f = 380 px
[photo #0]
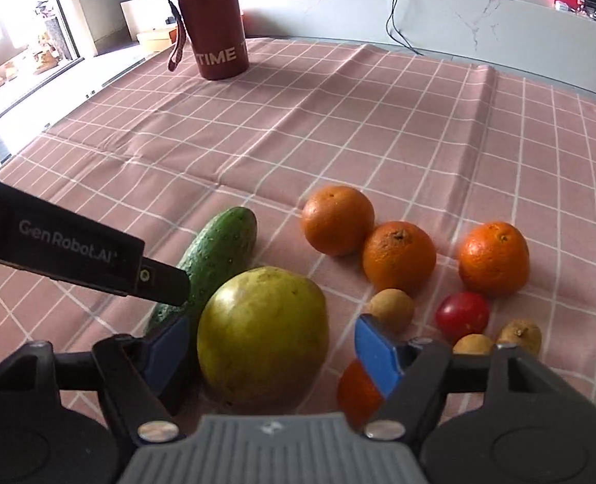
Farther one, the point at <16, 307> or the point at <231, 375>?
point at <16, 307>
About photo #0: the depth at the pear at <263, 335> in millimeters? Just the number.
155
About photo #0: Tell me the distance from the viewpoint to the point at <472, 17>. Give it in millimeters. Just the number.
1234
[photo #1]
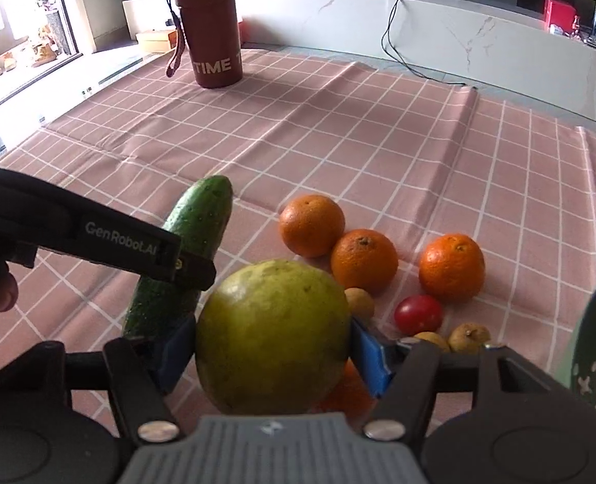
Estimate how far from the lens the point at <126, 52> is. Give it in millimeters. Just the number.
2008
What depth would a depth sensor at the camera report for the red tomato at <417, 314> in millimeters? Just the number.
216
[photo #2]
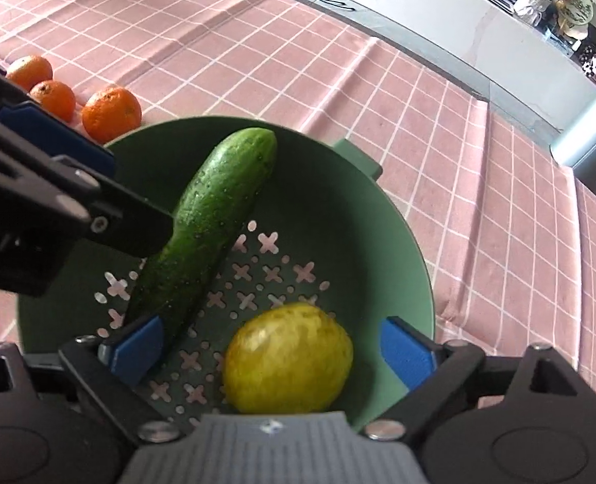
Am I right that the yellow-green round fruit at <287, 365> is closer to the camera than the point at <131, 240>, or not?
No
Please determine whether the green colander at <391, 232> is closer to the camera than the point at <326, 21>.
Yes
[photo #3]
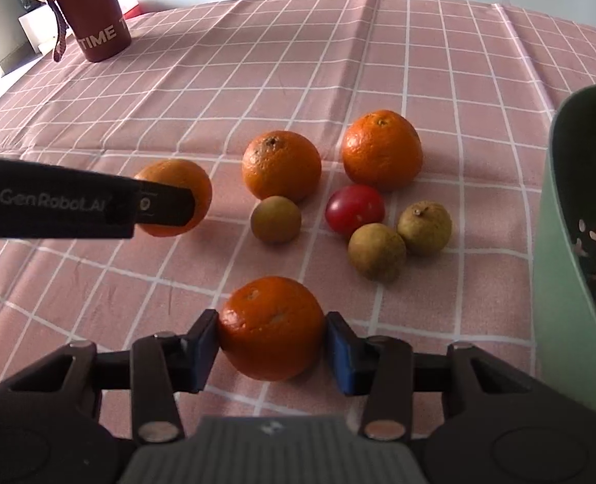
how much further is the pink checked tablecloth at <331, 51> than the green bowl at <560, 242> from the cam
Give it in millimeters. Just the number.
230
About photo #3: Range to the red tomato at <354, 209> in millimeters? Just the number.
182
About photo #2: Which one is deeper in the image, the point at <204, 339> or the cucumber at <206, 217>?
point at <204, 339>
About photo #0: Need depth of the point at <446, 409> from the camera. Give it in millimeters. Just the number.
162
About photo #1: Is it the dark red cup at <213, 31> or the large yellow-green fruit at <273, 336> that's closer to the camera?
large yellow-green fruit
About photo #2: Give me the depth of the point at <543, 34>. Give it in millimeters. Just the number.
1214
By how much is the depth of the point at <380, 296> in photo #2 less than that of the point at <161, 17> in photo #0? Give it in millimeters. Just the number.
1692
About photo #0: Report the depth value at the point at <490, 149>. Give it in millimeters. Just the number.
308
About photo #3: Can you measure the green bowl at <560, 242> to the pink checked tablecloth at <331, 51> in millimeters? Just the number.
291
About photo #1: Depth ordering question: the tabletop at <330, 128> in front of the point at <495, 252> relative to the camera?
No
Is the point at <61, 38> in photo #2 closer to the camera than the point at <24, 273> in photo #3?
No
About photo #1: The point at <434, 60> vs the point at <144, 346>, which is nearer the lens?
point at <144, 346>
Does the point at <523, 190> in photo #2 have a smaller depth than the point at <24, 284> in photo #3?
No
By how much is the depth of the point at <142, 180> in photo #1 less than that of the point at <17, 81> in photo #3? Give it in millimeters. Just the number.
112
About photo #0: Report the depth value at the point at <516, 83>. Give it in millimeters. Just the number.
391
